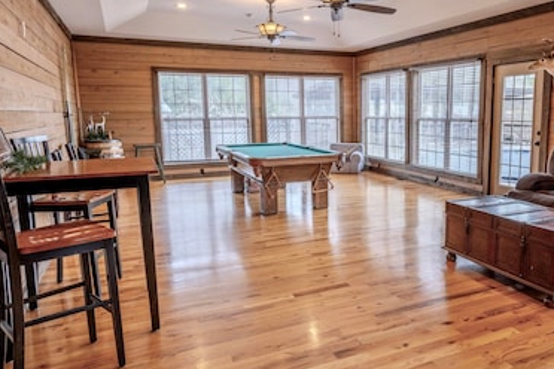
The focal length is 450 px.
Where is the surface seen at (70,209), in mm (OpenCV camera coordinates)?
(-1408, 167, 3472)

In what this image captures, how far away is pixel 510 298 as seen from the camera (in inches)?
116

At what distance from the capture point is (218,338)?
2.76 metres

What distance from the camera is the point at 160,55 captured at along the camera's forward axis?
8.90m

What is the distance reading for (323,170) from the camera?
5.74m

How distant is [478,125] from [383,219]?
251 cm

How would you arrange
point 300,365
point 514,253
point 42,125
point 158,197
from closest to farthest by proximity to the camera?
point 300,365 → point 514,253 → point 42,125 → point 158,197

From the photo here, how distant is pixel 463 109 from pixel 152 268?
5.79 m

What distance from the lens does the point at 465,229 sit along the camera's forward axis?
3.55 meters

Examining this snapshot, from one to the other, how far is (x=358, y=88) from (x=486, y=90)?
13.2 ft

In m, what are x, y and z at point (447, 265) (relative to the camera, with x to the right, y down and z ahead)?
(1.44, 0.68, 3.64)

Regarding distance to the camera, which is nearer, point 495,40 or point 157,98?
point 495,40

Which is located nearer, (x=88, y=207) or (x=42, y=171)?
(x=42, y=171)

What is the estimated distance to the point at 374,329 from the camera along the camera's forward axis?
106 inches

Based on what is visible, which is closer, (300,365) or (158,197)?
(300,365)

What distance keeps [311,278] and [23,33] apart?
320 centimetres

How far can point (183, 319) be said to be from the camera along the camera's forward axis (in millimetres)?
3032

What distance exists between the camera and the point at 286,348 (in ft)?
8.44

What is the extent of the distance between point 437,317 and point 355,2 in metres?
4.05

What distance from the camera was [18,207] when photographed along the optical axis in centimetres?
313

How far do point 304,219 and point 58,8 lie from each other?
161 inches

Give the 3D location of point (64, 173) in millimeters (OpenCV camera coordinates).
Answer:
(-1077, -62, 2580)

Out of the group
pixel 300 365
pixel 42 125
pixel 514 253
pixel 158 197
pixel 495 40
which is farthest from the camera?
pixel 158 197
